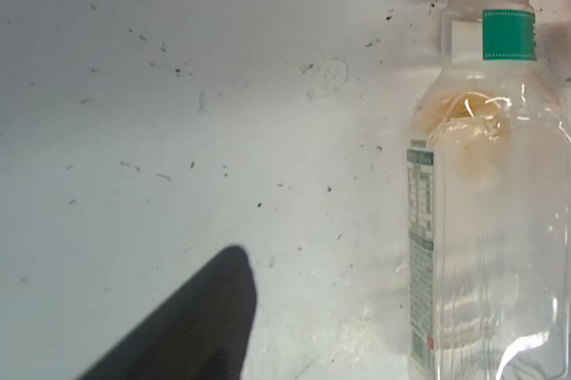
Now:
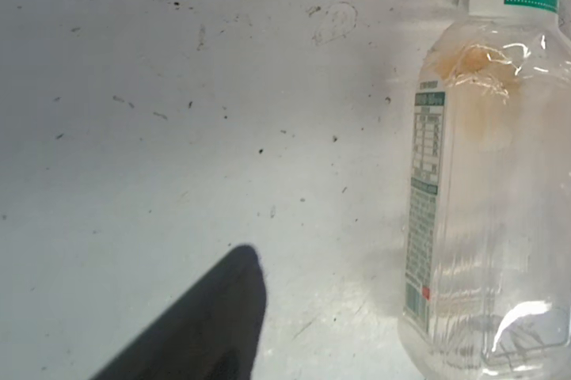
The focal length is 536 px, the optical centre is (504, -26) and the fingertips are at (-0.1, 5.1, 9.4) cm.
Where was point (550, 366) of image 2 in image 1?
out of view
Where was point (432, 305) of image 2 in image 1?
[436, 346]
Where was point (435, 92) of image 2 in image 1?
[424, 151]
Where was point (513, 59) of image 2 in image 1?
[499, 105]
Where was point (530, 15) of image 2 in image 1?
[510, 66]
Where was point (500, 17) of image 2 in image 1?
[483, 67]
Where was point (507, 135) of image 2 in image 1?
[496, 175]
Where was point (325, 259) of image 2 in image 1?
[322, 304]
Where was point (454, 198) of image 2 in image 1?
[448, 238]
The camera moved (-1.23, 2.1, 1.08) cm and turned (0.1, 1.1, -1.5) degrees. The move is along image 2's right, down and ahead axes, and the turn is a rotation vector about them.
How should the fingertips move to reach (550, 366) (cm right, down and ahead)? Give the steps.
In image 1: out of view, so can't triangulate
Estimated depth ≈ 17.2 cm
Right of the camera ≈ 1.5 cm
Down from the camera ≈ 11.8 cm
From the fingertips = (right, down, depth) - fingertips = (1.5, 11.8, 17.2) - (-0.1, 5.1, 9.4) = (1.6, 6.7, 7.8) cm
Would closing now pinch that exact spot? no
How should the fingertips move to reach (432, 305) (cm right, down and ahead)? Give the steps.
In image 1: (436, 346)
Lens distortion: small, but non-square pixels can throw off triangulation
Estimated depth ≈ 17.1 cm
Right of the camera ≈ -2.3 cm
Down from the camera ≈ 9.9 cm
From the fingertips = (right, down, depth) - fingertips = (-2.3, 9.9, 17.1) - (-0.1, 5.1, 9.4) = (-2.2, 4.8, 7.7) cm
Would closing now pinch that exact spot? no
